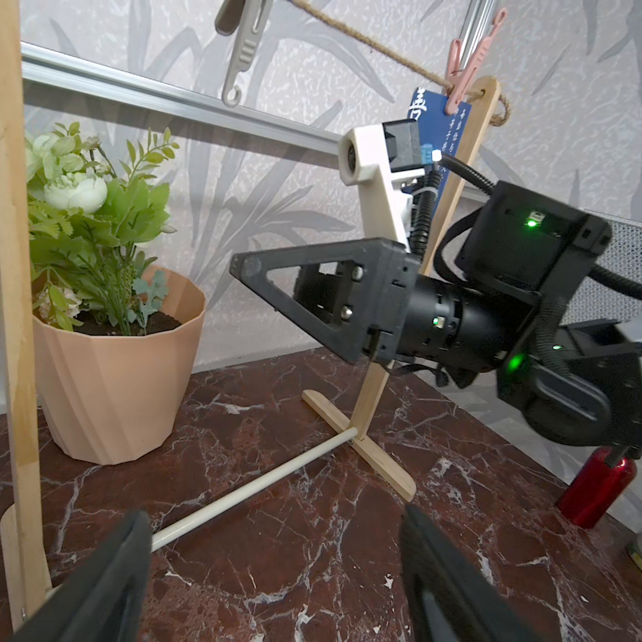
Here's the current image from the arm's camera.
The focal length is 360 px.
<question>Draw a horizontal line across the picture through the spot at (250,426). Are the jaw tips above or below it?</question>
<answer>below</answer>
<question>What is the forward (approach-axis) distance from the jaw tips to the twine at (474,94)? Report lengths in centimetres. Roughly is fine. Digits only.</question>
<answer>36</answer>
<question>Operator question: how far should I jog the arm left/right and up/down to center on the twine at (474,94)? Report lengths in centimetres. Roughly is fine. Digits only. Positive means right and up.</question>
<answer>(20, 11)</answer>
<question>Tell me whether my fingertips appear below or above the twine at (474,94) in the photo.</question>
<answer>below</answer>
